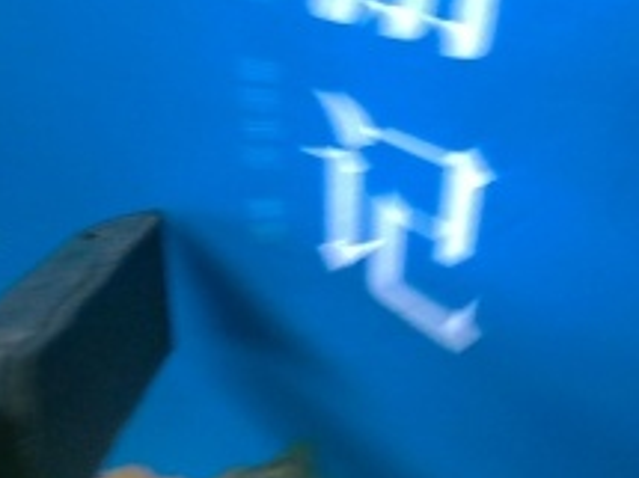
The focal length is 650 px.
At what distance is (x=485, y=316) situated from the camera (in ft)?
0.295

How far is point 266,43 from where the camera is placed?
0.297 ft

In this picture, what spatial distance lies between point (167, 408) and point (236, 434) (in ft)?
0.056

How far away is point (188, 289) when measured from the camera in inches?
4.83

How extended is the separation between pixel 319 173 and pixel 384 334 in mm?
28

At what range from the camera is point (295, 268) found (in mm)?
107

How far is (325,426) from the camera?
12.0cm

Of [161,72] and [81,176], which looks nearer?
[161,72]

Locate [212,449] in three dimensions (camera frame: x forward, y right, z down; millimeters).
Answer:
(141, -22, 44)

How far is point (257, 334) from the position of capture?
0.389ft

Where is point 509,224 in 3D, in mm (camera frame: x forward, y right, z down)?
(81, 25, -2)

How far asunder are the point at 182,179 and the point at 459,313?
2.02 inches

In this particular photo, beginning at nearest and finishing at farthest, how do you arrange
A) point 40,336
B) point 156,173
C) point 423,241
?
point 40,336 → point 423,241 → point 156,173

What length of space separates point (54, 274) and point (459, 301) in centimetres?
5.3

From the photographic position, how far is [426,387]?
0.103 meters

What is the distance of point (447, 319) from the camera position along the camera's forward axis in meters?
0.094

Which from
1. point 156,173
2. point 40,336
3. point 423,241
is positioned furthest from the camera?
point 156,173

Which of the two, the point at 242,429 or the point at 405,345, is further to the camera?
the point at 242,429

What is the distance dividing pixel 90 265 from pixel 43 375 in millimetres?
19

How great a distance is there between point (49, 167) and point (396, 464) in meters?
0.086

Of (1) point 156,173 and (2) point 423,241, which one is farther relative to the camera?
(1) point 156,173

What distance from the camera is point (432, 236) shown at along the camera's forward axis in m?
0.089

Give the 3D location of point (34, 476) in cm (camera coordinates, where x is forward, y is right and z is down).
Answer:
(6.7, -2.8, 2.3)
